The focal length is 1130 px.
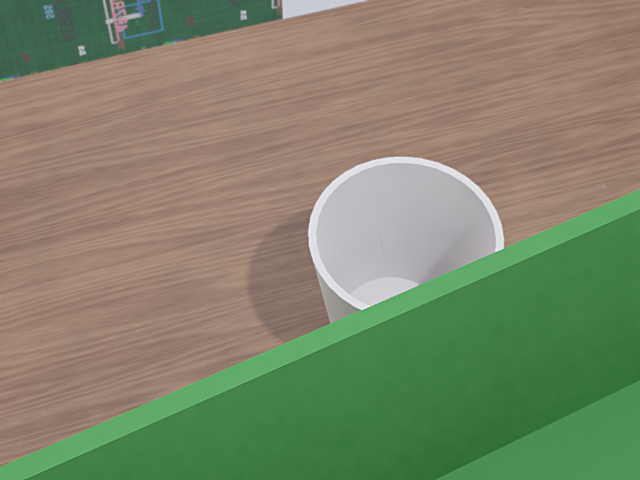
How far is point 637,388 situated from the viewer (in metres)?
0.493

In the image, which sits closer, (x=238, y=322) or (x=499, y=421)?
(x=499, y=421)

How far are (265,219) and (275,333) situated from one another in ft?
0.203

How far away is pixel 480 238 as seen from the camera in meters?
0.464

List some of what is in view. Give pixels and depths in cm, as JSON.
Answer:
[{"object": "cup", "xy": [396, 230], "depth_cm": 49.7}]

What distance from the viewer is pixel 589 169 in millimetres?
561

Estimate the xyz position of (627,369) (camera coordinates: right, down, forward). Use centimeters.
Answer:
(12.9, 5.4, 47.3)

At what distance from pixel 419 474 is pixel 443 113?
0.204 metres

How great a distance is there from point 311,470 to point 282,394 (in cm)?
7.2

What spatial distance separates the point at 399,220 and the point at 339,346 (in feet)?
0.589

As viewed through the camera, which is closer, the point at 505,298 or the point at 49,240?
the point at 505,298

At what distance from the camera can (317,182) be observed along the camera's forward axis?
554 millimetres

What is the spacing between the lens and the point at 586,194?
21.76 inches

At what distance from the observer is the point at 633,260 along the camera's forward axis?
14.73 inches

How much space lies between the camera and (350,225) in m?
0.483

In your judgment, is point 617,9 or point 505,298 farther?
point 617,9

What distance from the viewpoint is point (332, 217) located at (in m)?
0.467

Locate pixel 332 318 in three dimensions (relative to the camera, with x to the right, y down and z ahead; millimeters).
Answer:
(5, 33, 470)
